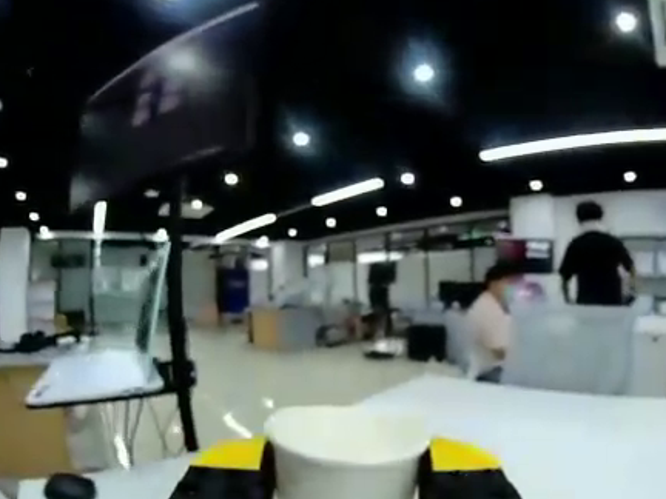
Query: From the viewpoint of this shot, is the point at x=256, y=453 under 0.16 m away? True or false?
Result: True.
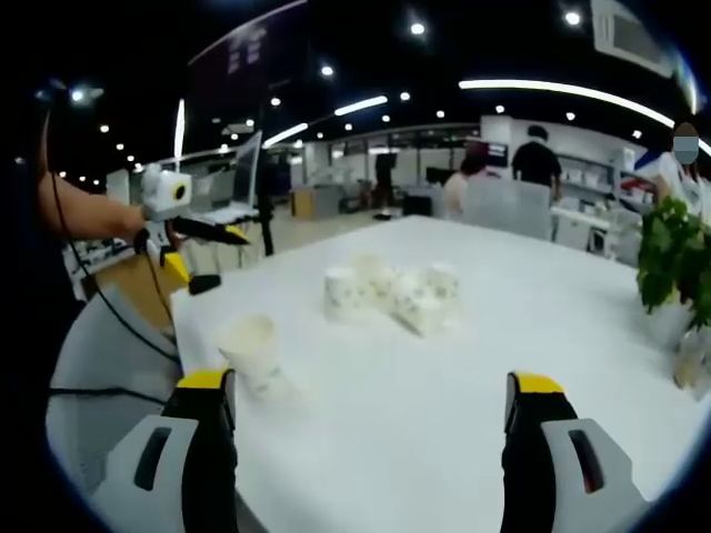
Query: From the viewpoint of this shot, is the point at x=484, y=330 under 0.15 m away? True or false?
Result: False.
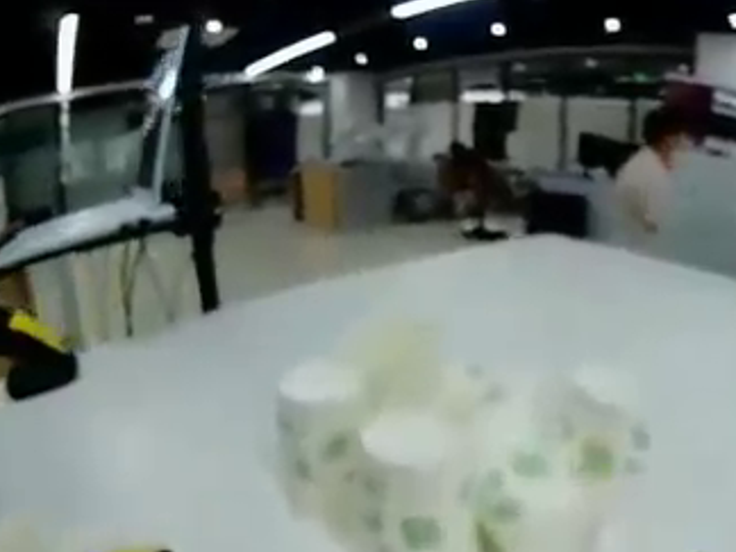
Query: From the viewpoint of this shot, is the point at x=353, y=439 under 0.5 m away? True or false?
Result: True.
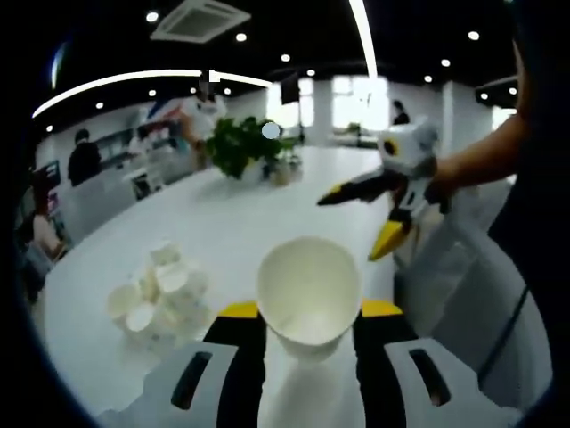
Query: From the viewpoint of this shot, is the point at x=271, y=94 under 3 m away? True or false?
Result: False.
